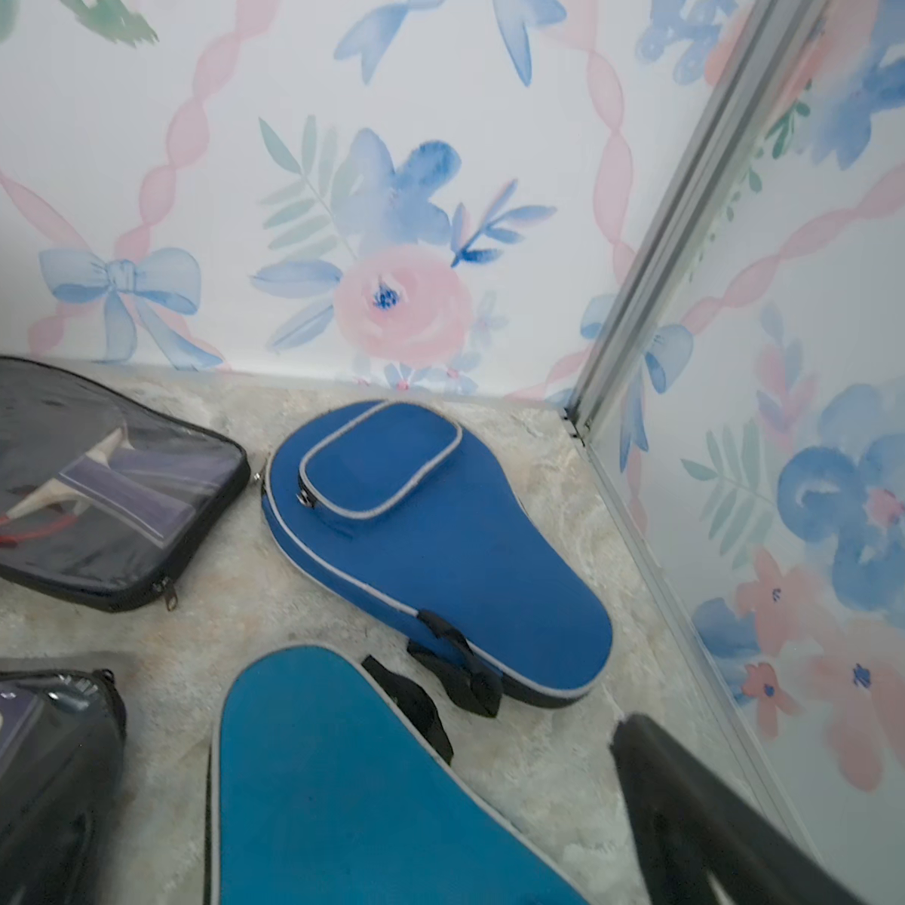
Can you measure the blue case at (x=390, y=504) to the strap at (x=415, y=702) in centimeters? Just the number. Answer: 14.0
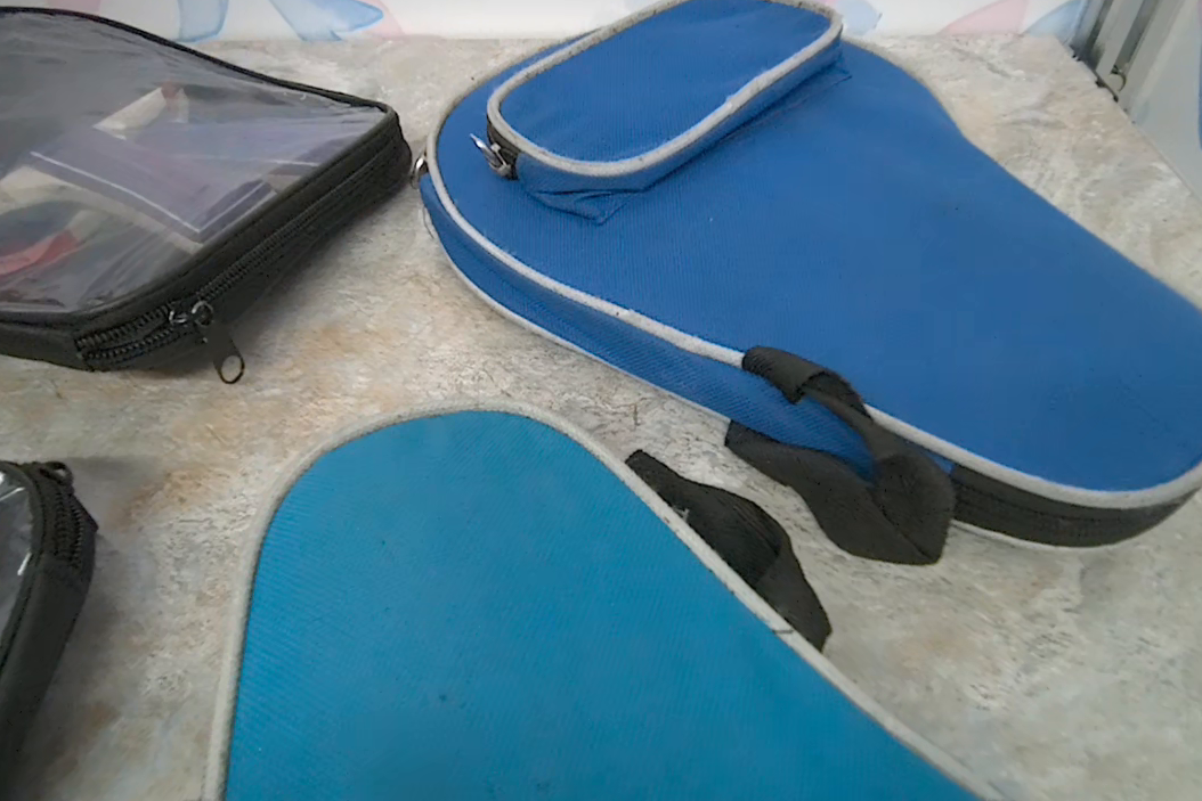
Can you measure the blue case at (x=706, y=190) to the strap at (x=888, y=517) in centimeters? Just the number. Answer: 13.0
